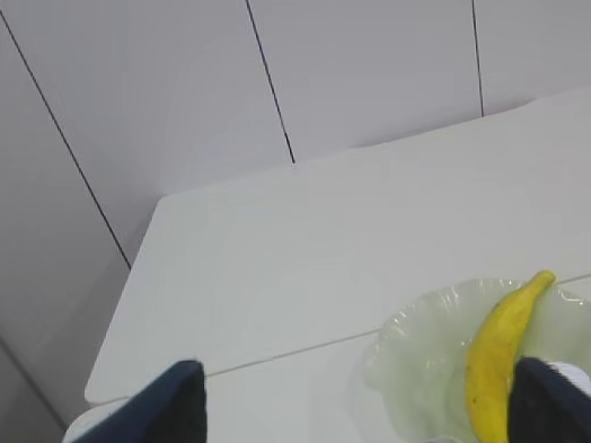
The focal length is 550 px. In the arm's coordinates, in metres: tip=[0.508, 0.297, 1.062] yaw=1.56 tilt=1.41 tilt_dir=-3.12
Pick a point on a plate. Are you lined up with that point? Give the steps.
Plate: at (413, 361)
Where the gripper would land if lowered vertically: below the picture
Gap right in the picture ≈ 0.014 m
Gap up in the picture ≈ 0.317 m
Picture right, in the arm's axes = (cos(yaw), sin(yaw)) = (cos(1.56), sin(1.56)) = (0.011, 1.000)
Picture up, in the arm's axes = (-sin(yaw), cos(yaw)) = (-1.000, 0.011)
Move = gap right * picture right + gap up * picture up = 0.014 * (0.011, 1.000) + 0.317 * (-1.000, 0.011) = (-0.317, 0.017) m
New position = tip + move = (0.508, 0.297) + (-0.317, 0.017) = (0.191, 0.314) m
Length of the move = sqrt((-0.317)^2 + 0.017^2) = 0.317 m
Lined up (within 0.02 m)? 0.317 >= 0.02, so no
